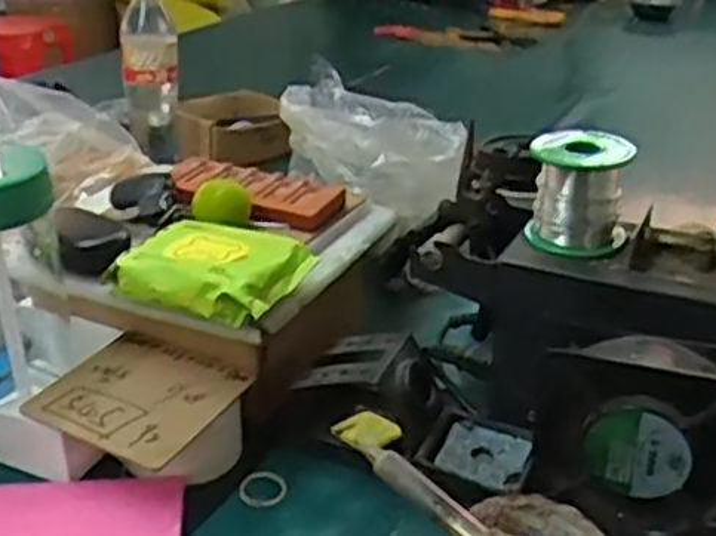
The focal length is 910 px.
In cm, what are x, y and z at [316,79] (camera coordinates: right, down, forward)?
(-4.3, -19.7, 94.6)

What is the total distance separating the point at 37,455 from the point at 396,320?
0.35 m

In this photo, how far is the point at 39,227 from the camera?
2.038 ft

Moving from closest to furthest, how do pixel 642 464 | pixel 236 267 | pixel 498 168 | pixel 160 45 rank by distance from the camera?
pixel 642 464 < pixel 236 267 < pixel 498 168 < pixel 160 45

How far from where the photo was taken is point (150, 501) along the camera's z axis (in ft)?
1.90

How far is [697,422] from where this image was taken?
52.6 centimetres

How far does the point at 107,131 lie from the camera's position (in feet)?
3.04

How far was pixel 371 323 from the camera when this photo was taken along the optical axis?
0.84 m

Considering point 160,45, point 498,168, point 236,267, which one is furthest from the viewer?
point 160,45

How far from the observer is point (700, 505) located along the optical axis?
21.73 inches

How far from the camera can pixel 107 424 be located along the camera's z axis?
0.58 m

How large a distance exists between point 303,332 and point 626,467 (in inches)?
9.96

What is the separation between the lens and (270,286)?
615 millimetres

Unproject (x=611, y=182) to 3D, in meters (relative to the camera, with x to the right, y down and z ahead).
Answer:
(0.165, -0.056, 0.597)

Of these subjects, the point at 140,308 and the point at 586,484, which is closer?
the point at 586,484

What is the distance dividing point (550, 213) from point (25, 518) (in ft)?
1.29

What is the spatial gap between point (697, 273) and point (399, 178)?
0.973 ft

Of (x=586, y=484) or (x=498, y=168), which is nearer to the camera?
(x=586, y=484)

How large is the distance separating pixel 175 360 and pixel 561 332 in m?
0.27

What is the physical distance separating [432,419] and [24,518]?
0.877ft

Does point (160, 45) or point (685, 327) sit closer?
point (685, 327)

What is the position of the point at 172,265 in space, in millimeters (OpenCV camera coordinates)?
(-126, -2, 614)

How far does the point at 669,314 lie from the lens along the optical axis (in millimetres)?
550
